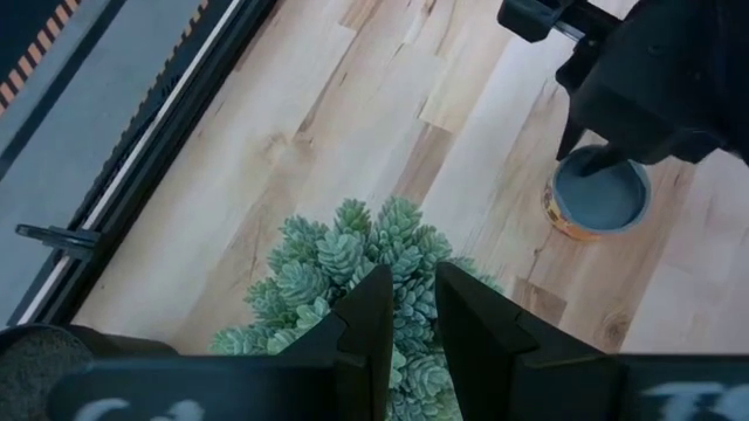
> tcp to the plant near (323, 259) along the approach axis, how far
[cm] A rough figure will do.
6
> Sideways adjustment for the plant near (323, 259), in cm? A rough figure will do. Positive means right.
-4
